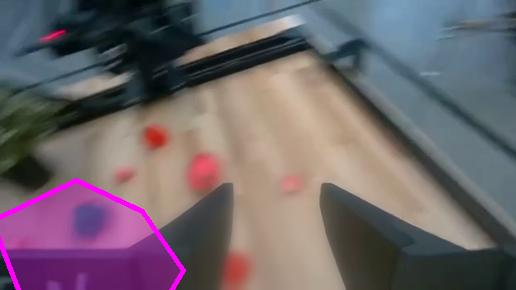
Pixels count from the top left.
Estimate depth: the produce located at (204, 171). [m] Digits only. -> 0.383
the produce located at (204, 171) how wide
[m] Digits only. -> 0.049
